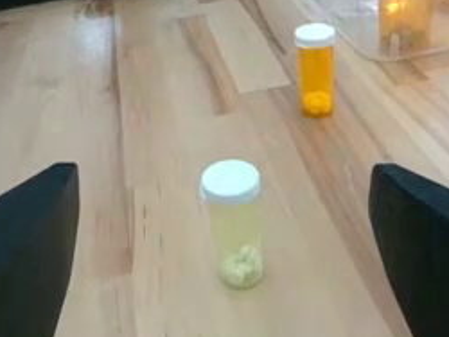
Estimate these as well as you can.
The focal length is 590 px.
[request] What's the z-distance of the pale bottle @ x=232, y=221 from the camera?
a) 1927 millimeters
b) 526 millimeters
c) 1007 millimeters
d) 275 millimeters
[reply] d) 275 millimeters
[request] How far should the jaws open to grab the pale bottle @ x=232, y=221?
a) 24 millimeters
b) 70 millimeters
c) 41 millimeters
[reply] a) 24 millimeters
